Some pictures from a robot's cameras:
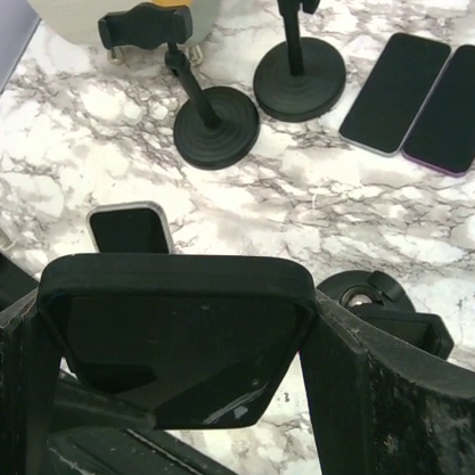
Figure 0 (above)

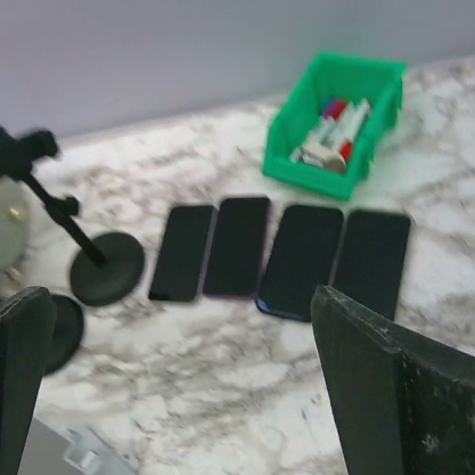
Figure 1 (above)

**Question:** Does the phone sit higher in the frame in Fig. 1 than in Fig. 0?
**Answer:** no

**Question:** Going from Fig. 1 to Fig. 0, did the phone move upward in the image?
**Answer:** yes

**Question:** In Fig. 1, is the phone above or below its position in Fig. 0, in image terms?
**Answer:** below

